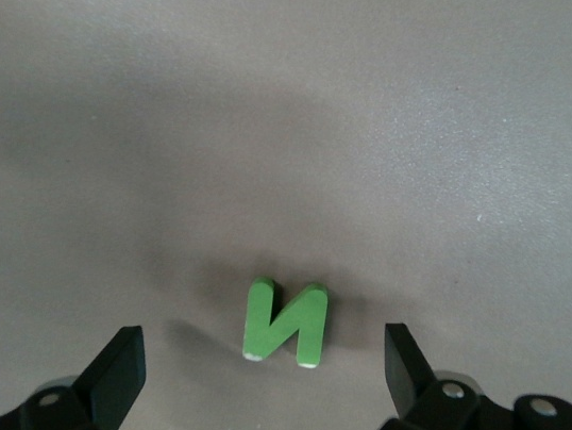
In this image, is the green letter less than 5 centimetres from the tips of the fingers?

yes

